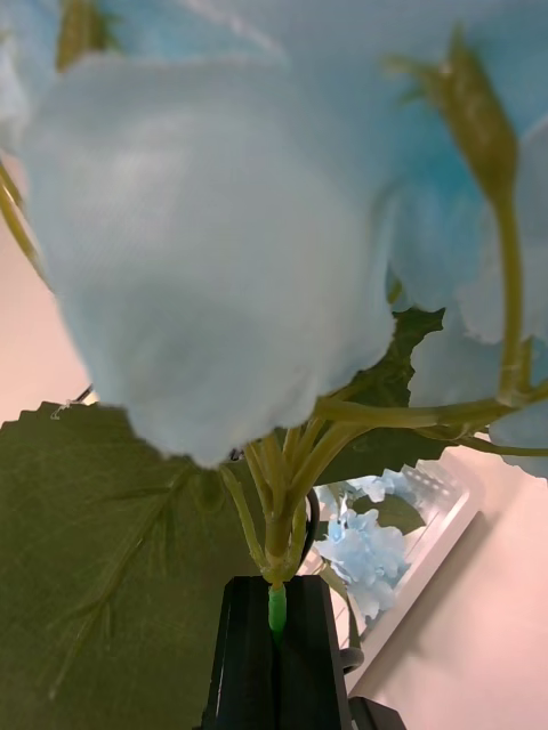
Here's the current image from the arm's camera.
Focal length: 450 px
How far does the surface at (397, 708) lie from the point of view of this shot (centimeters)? Maybe 44.1 cm.
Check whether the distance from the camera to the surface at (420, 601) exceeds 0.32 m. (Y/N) Y
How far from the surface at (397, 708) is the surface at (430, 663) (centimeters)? Close to 5.6 cm.
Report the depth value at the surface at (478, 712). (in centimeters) I'd estimate 37.3 cm.
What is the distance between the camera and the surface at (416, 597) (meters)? Close to 0.487 m.
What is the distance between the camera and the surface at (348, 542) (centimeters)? The surface at (348, 542) sits about 47.2 cm away.
